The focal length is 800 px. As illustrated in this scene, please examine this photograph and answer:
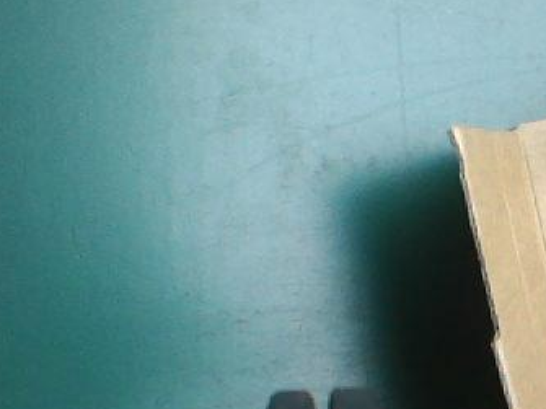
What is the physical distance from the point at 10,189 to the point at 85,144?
29mm

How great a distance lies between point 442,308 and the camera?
299 mm

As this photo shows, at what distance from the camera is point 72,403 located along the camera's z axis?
27.7cm

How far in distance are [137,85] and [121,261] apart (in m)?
0.06

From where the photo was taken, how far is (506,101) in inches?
12.09

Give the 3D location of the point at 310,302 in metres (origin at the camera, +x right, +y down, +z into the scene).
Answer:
(0.014, 0.036, 0.291)

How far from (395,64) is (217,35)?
6.6cm

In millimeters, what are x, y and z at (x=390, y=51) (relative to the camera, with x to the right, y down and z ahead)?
(44, -57, 301)

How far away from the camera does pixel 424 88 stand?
302 millimetres

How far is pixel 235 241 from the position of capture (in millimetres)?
288

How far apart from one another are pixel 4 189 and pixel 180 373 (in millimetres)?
86

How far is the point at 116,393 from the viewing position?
0.28m

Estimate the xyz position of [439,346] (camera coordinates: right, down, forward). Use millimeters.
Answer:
(62, 53, 298)

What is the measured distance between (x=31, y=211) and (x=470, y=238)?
0.16 metres

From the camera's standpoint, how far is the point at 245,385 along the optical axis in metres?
0.29

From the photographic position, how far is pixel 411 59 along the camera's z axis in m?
0.30

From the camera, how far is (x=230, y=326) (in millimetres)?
286

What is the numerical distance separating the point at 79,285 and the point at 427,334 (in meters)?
0.13
